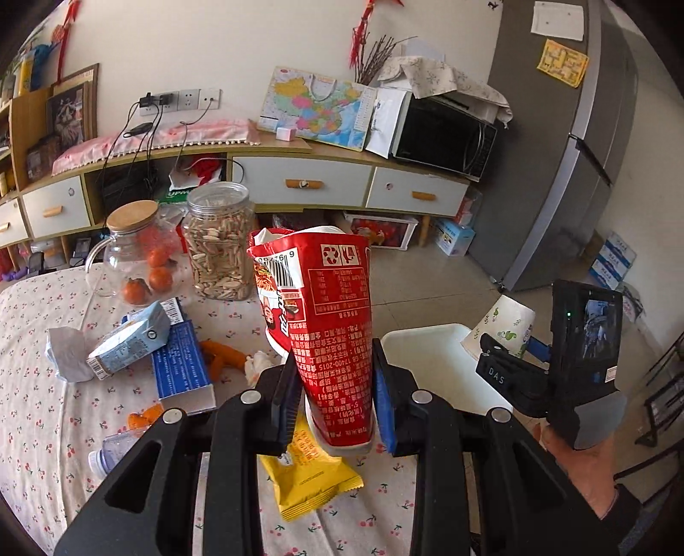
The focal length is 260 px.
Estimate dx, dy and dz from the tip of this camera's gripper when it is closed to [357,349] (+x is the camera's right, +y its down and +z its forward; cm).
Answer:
(0.8, -1.1, -3.6)

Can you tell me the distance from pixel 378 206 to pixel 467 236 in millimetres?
556

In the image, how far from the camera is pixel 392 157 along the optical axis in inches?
32.27

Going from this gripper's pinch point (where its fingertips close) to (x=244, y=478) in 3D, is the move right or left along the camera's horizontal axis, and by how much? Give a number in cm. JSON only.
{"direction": "left", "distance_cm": 2.0}

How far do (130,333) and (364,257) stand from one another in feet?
0.83

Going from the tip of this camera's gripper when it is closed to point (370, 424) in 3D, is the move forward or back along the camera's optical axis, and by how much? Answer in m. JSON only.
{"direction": "back", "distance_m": 0.036}

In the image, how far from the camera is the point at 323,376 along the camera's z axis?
0.296 feet

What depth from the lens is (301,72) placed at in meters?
0.77

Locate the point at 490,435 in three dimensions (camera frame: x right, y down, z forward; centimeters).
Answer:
(4.3, 4.3, 5.6)

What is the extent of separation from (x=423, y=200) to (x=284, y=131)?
61.7 centimetres

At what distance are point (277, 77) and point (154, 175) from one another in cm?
59.3

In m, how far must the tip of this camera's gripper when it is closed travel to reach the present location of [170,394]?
0.17

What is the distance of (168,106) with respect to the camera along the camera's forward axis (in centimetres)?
69.0

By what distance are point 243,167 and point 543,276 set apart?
1.49 metres

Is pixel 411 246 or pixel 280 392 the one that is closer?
pixel 280 392

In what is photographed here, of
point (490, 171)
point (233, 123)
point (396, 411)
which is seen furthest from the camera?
point (490, 171)

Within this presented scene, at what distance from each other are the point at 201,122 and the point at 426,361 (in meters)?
1.01

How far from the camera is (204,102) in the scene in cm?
74.2

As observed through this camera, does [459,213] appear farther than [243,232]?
Yes

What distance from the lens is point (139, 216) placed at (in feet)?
0.90

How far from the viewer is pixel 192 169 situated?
762mm

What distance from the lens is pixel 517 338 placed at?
0.781 ft

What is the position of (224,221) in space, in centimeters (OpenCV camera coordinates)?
(-13.8, -7.6, 29.8)

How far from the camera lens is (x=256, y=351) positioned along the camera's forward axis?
0.31m

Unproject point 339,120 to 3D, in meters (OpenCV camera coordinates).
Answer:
(0.009, -0.621, 0.874)

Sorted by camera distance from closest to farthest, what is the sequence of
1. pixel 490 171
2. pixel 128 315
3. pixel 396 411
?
pixel 396 411 < pixel 128 315 < pixel 490 171

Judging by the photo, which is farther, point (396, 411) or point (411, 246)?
point (411, 246)
